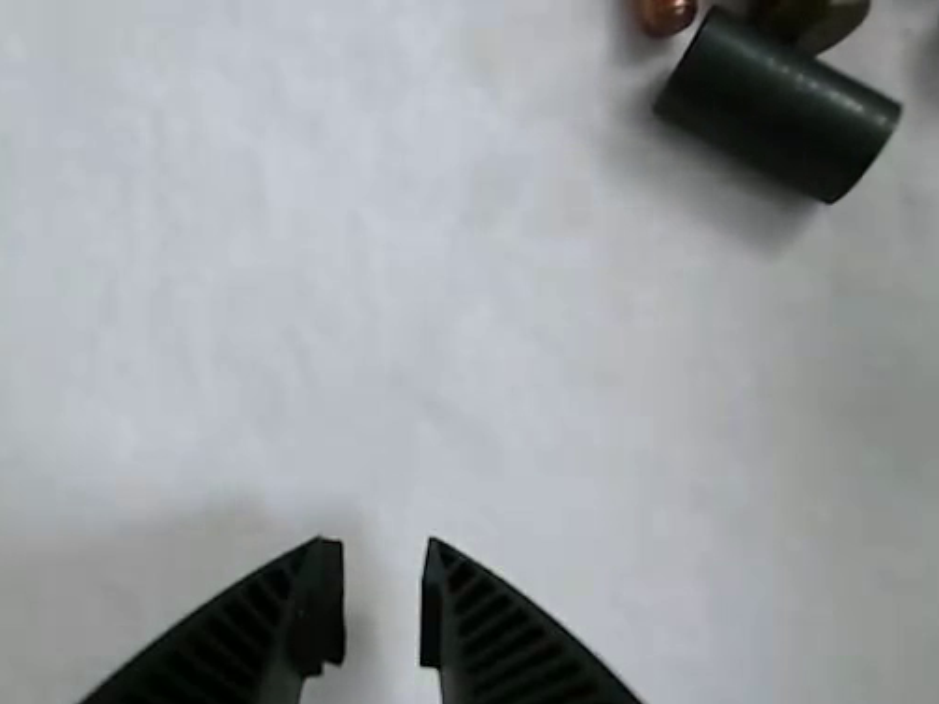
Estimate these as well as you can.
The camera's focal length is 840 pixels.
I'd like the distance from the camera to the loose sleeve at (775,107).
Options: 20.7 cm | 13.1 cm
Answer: 13.1 cm
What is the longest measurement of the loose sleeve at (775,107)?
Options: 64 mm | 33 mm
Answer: 33 mm
